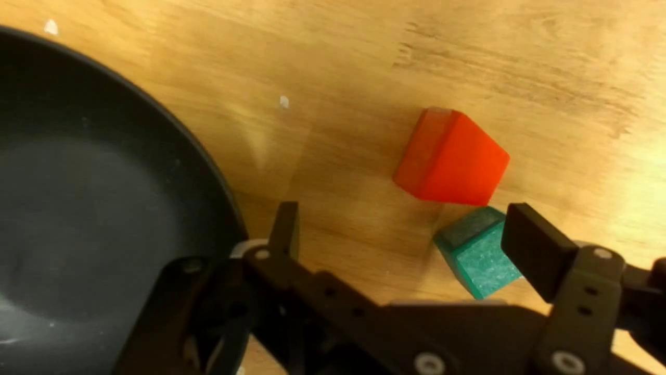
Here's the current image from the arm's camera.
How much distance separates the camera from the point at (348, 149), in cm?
Maybe 19.3 centimeters.

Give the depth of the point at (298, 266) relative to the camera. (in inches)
About 4.2 inches from the camera.

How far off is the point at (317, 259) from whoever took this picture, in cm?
Depth: 20.4 centimeters.

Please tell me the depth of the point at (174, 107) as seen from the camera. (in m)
It's 0.181 meters away.

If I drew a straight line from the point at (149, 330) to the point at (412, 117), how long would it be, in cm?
15.1 centimeters or so.

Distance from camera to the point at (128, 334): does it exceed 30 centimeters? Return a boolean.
False

